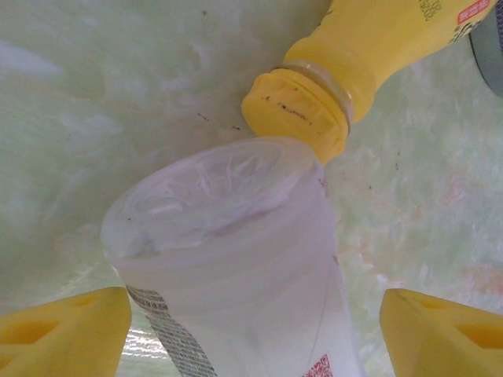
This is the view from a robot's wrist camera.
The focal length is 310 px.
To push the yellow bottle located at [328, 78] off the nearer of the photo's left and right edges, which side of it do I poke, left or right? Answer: left
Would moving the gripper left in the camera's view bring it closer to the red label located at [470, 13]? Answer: no
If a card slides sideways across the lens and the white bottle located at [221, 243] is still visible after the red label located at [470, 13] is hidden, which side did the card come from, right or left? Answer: right
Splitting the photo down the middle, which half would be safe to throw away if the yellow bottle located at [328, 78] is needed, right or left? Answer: left
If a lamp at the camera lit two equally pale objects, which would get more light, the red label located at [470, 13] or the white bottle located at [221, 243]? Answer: the white bottle
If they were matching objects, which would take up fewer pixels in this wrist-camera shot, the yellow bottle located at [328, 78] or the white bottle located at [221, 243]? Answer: the yellow bottle
